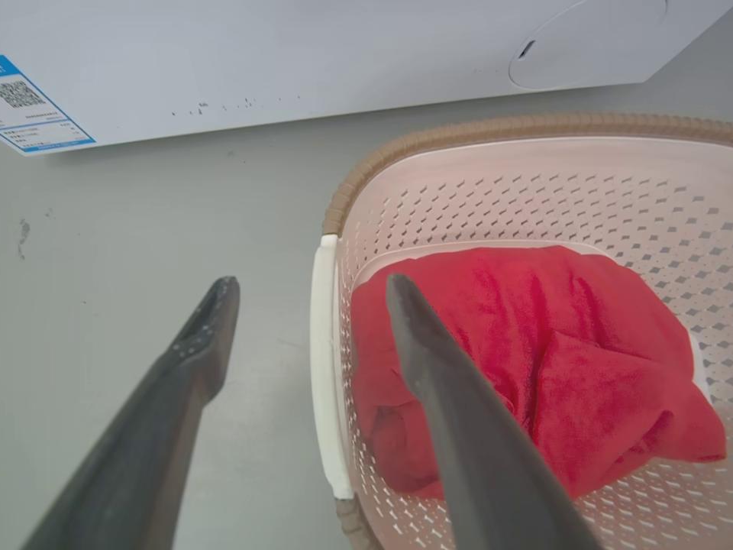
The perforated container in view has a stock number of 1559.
- Not the pixel distance, the real one: how far is the spot at [165, 238] from the spot at [213, 189]? I need it in mm.
- 71 millimeters.
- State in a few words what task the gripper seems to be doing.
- Handling laundry at a basket
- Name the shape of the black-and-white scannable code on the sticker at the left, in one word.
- Square
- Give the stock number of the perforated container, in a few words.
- 1559
- Which is farther out, the spot at [512, 163] or the basket at [523, 207]?
- The basket at [523, 207].
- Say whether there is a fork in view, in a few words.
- No, there isn't.
- dist the basket at [523, 207] to the red cloth at [562, 367]? I need it in mm.
- 125 millimeters.
- Give the range difference of the spot at [165, 238] relative to the large white washing machine at [293, 54]. I need it in mm.
- 77 millimeters.
